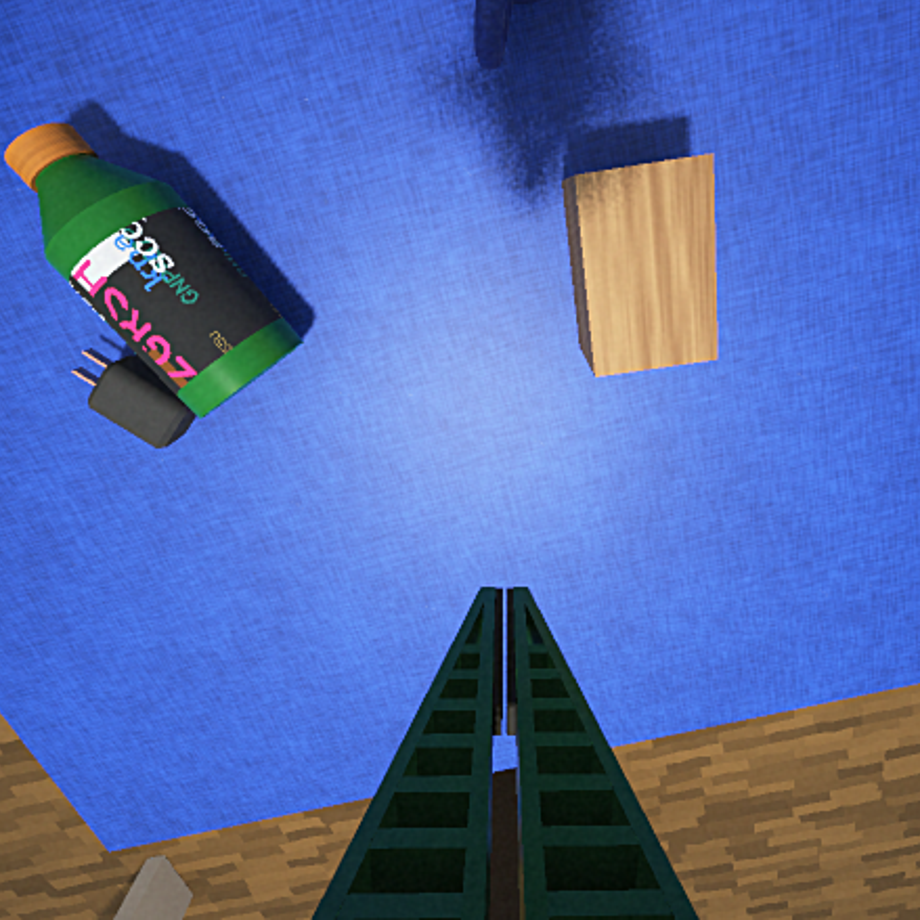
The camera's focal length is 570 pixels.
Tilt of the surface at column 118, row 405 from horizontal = 1 degree
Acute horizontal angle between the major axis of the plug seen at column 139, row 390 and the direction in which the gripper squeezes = 38 degrees
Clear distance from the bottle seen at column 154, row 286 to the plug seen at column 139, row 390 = 1.3 cm
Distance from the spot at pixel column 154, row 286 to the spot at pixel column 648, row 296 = 20.7 cm
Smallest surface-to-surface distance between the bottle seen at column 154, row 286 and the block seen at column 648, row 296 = 13.7 cm
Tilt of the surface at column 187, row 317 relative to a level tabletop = 23 degrees
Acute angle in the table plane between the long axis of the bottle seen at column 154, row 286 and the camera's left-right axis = 53 degrees
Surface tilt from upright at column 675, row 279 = 90 degrees
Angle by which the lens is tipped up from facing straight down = 25 degrees
